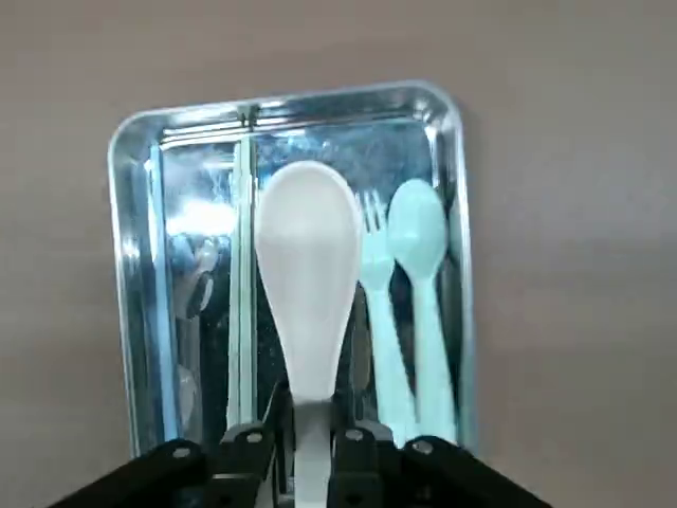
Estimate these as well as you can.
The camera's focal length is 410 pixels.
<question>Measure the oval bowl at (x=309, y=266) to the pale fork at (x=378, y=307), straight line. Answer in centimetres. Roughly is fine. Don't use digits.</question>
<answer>Ten centimetres.</answer>
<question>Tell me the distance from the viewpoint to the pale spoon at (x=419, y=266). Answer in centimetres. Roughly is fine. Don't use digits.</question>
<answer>Twenty-three centimetres.</answer>
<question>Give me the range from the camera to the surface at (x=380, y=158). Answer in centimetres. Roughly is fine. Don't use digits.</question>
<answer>Twenty-four centimetres.</answer>
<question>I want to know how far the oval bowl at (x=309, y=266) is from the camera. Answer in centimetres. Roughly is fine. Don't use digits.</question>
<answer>Fifteen centimetres.</answer>
